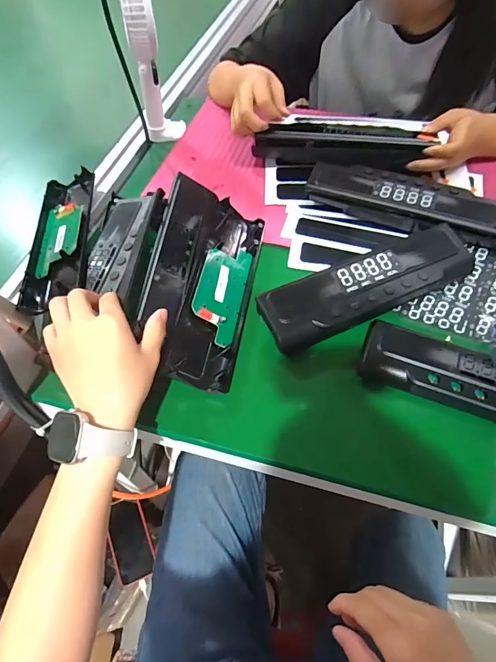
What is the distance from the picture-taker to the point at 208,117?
0.67m

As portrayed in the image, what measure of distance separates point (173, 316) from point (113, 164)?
33.7 cm

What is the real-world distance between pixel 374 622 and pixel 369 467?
12.3 centimetres

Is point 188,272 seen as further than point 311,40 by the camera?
No

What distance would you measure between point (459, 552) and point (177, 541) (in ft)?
2.60

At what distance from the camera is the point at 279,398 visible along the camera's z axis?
384 millimetres

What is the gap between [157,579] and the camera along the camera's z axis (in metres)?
0.47

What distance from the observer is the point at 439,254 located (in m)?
0.44

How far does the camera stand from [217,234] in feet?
1.59

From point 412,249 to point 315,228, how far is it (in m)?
0.13

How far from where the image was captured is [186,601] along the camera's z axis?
0.43 meters

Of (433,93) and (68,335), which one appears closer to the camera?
(68,335)

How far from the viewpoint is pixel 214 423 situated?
368 millimetres

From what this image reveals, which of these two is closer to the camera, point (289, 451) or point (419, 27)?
point (289, 451)

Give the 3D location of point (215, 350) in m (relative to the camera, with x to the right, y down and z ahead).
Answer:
(-0.035, 0.023, 0.410)

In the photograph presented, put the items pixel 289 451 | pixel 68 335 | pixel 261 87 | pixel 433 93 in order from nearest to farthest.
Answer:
pixel 68 335 < pixel 289 451 < pixel 261 87 < pixel 433 93

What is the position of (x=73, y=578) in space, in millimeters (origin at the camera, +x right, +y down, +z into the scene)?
(-133, 189, 270)

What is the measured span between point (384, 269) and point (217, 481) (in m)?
0.35

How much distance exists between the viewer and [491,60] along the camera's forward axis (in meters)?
0.62

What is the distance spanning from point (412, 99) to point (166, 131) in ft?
1.35

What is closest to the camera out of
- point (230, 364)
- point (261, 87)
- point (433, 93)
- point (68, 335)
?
point (68, 335)

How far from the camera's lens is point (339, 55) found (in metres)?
0.69

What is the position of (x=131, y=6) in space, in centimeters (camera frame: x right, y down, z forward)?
(-14.1, -38.8, 50.0)
